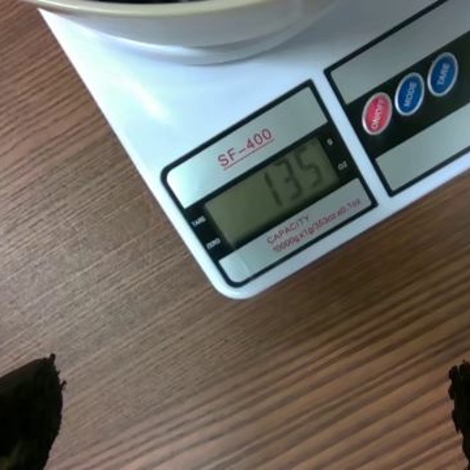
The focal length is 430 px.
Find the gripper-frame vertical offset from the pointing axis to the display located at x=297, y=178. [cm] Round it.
up 2cm
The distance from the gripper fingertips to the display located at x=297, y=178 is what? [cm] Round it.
9cm
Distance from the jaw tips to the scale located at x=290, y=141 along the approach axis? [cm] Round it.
9cm
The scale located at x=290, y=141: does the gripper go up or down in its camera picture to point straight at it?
up
